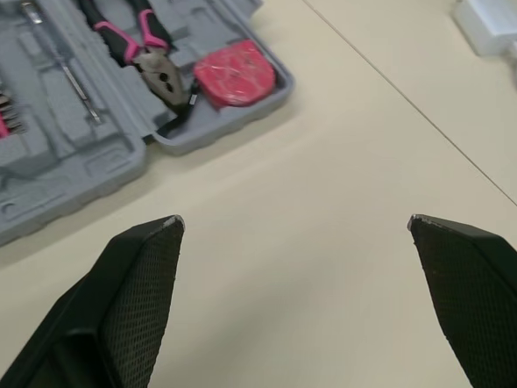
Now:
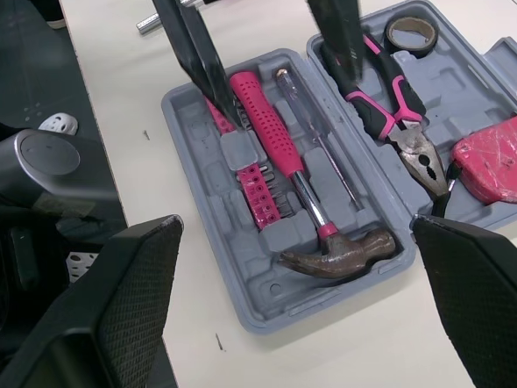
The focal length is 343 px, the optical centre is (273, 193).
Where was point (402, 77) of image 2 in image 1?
[150, 11]
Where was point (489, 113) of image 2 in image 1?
[231, 42]
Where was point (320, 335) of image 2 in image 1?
[58, 245]
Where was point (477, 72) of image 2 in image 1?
[219, 8]
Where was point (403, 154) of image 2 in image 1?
[144, 73]
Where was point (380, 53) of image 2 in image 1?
out of view
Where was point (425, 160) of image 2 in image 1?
[165, 77]
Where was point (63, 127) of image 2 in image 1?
out of view
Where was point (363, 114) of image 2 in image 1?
[109, 41]
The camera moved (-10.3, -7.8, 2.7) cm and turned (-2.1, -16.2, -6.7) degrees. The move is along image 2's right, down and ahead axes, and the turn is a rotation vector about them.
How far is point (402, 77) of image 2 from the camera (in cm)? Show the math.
Match in image 1: (150, 11)
Lens distortion: small
With the camera's turn undone = (150, 11) rotated by (2.1, 16.2, 6.7) degrees = (272, -3)
Parallax in x = 272 - 402 = -130 px
Pixels from centre = 272 - 273 = -1 px
Depth = (focal length · move right - pixels from centre · move ahead) / parallax = (343 · (-10.3) - (-1) · 2.7) / (-130) = (-3532.9 - (-2.7)) / (-130) = -3530.2 / (-130) = 27.2 cm
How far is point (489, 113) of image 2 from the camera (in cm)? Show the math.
Match in image 1: (231, 42)
Lens distortion: small
With the camera's turn undone = (231, 42) rotated by (2.1, 16.2, 6.7) degrees = (348, 26)
Parallax in x = 348 - 489 = -141 px
Pixels from centre = 348 - 273 = 75 px
Depth = (focal length · move right - pixels from centre · move ahead) / parallax = (343 · (-10.3) - 75 · 2.7) / (-141) = (-3532.9 - 202.5) / (-141) = -3735.4 / (-141) = 26.5 cm
